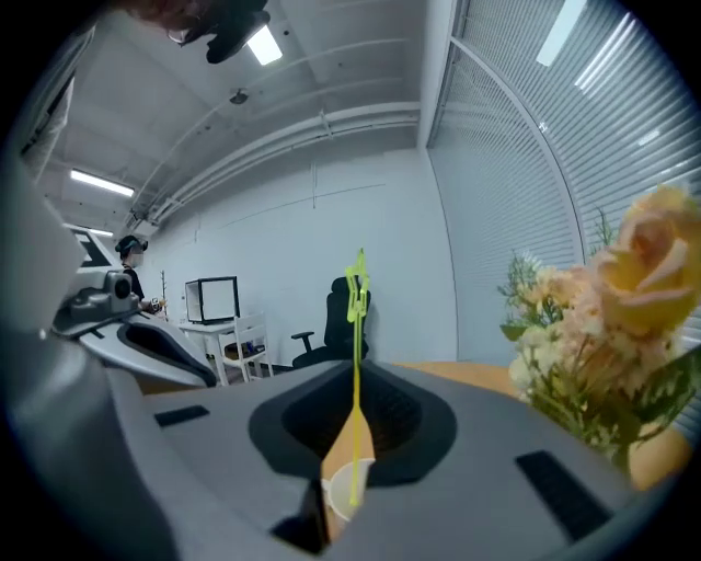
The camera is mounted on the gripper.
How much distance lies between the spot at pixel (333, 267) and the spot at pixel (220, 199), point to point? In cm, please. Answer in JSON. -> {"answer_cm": 242}
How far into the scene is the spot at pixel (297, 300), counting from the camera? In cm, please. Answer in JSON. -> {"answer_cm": 190}
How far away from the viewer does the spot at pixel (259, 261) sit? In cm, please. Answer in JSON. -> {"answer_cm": 200}
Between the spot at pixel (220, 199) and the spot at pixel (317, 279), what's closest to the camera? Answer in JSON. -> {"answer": "spot at pixel (317, 279)"}
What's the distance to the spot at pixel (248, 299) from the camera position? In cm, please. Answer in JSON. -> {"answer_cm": 202}
